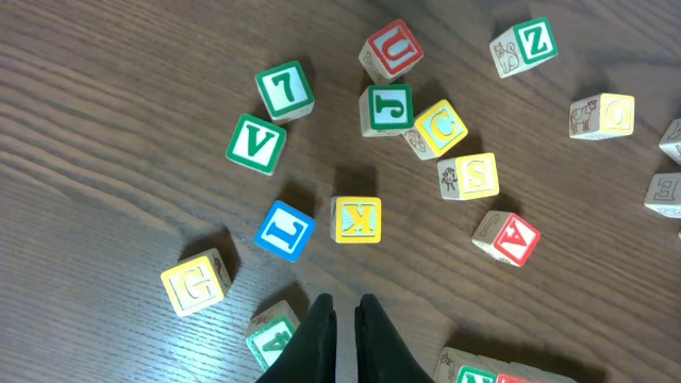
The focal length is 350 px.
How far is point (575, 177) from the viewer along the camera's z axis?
286 millimetres

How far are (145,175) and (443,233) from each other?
21.9 cm

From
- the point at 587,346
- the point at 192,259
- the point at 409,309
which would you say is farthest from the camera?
the point at 587,346

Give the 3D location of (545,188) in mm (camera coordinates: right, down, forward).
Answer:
(166, -3, 282)

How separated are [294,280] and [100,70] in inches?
7.65

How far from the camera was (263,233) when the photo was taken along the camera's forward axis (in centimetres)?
21.7

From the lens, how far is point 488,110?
274 mm

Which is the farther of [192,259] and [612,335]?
[612,335]

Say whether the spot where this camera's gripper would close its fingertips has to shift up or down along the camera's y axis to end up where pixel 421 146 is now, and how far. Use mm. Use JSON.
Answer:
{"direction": "up", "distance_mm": 66}

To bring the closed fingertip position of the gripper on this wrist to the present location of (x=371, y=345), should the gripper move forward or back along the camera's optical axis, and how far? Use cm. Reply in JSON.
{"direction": "back", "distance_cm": 2.9}

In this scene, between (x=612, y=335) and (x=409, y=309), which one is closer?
(x=409, y=309)

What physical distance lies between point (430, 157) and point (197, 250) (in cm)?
17.6

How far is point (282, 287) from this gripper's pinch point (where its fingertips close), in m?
0.163

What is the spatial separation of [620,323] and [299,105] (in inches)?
12.75

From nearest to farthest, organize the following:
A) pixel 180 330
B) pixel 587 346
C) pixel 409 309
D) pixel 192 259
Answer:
pixel 192 259 < pixel 180 330 < pixel 409 309 < pixel 587 346

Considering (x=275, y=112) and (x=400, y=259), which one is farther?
(x=400, y=259)

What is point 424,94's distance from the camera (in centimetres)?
26.5

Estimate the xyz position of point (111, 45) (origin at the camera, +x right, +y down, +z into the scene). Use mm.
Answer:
(-156, -99, 230)

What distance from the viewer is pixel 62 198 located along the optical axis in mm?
226

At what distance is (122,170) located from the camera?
0.232 m

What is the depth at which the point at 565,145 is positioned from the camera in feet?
0.934

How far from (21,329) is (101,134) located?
0.446 ft

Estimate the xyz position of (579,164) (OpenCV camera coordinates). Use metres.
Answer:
(0.198, -0.023, 0.287)

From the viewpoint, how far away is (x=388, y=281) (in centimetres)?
26.1

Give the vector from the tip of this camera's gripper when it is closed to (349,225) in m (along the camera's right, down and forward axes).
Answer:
(0.005, -0.012, 0.131)

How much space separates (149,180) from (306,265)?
0.123m

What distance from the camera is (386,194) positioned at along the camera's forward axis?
0.261 metres
